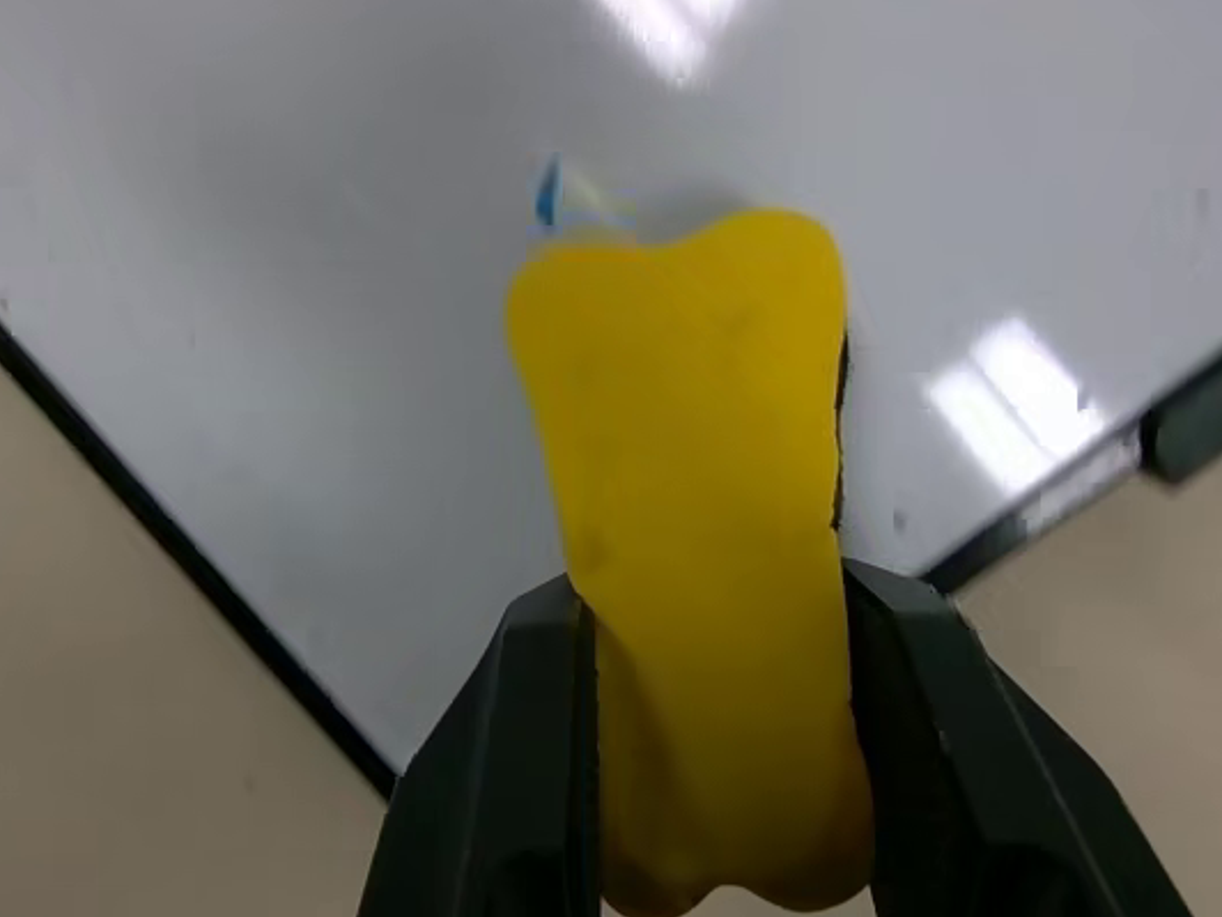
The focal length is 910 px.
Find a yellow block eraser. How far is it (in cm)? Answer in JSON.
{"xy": [694, 541], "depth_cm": 8.3}
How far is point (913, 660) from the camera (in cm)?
7.3
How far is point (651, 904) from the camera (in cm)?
8.3
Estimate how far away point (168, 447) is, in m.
0.12
